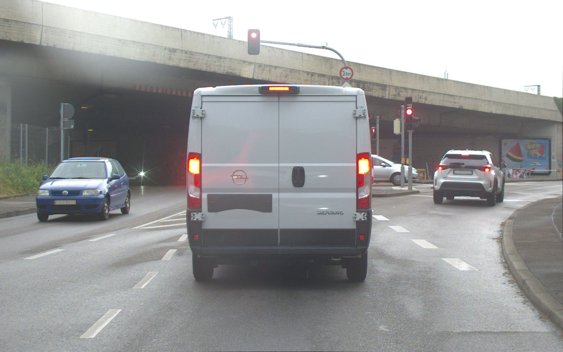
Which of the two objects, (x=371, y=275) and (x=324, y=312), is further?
(x=371, y=275)

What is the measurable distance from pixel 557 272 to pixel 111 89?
38.9 m

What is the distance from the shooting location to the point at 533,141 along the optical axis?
249 feet

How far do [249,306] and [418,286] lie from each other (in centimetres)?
247

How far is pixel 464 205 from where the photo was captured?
27.1 m

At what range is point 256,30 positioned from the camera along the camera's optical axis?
134 ft

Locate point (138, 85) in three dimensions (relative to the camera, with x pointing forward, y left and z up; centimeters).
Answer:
(4703, 658, 404)

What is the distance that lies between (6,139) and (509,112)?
39.6 metres

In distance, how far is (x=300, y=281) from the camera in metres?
11.4

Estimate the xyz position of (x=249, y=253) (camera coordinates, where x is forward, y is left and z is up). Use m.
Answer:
(10.70, 0.32, -0.86)

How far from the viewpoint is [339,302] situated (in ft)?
32.3

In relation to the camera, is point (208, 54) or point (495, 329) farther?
point (208, 54)

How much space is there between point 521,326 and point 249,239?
10.7 feet

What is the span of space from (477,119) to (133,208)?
157ft

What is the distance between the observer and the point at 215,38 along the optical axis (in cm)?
4718

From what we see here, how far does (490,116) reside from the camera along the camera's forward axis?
7175cm

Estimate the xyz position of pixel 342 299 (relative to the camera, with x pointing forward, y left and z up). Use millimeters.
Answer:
(10071, -626, -1262)

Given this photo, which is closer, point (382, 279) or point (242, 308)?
point (242, 308)

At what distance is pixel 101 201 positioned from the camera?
74.5 ft

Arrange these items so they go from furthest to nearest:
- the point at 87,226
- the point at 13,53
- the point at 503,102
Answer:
the point at 503,102 → the point at 13,53 → the point at 87,226

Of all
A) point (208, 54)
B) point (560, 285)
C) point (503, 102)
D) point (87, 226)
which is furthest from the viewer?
point (503, 102)

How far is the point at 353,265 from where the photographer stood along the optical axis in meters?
10.9

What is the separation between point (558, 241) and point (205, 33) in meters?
33.0
